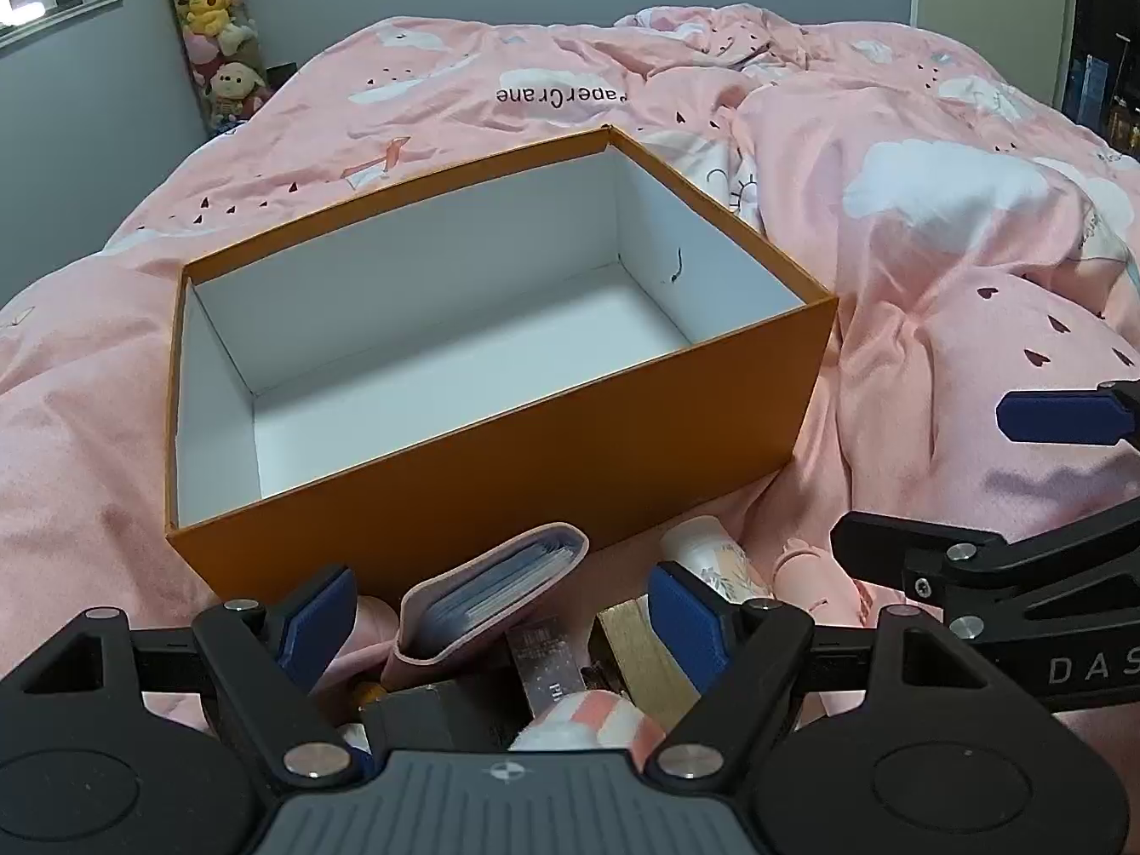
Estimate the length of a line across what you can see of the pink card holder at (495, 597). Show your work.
True span ≈ 8.9 cm
Opposite edges: (387, 661), (578, 529)
Apparent span = √((578 − 387)² + (661 − 529)²) = 232 px
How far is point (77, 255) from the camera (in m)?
1.445
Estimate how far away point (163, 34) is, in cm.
166.4
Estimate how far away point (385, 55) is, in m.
1.037
